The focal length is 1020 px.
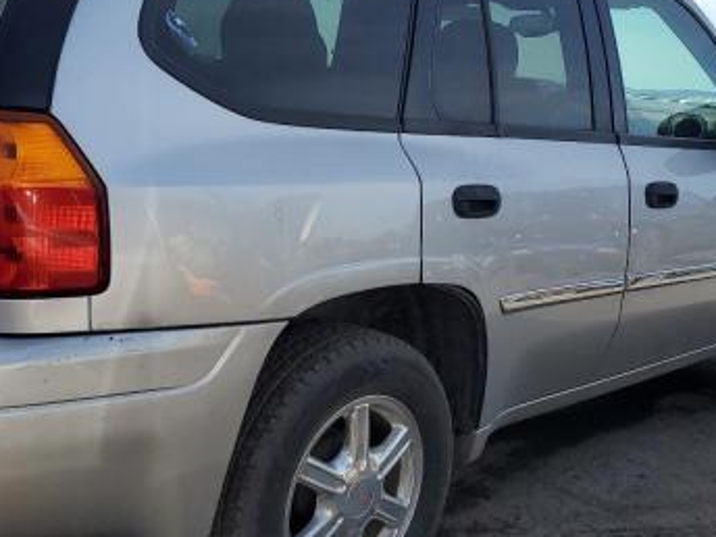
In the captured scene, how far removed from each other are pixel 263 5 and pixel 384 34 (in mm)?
401

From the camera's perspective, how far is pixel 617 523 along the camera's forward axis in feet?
11.5

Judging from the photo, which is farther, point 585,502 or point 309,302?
point 585,502

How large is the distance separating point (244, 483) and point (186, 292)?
0.50 metres

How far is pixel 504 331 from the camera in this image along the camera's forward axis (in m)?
2.92

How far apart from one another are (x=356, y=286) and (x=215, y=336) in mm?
405

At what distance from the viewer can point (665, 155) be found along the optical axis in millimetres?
3538

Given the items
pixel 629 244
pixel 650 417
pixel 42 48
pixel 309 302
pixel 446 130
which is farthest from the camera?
pixel 650 417

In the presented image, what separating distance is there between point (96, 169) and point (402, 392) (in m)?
1.04

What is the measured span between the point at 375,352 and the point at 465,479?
144 centimetres

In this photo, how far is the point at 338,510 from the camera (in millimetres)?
2551

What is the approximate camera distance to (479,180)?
2712 mm

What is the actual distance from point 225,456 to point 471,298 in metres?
0.88

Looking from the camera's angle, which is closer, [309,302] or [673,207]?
[309,302]

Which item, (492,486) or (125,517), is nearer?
(125,517)

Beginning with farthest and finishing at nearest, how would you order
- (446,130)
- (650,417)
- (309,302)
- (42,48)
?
(650,417)
(446,130)
(309,302)
(42,48)

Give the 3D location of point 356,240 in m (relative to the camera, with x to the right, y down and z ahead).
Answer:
(0.00, -0.06, 2.35)

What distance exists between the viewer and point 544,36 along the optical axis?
3.21 m

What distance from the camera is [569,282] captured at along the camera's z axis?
3.09 meters

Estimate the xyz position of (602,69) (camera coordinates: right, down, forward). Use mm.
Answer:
(791, -645, 3380)

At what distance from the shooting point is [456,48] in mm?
2825

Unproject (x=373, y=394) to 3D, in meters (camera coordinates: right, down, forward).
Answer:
(0.04, 0.31, 2.52)

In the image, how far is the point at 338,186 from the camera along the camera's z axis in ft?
7.59
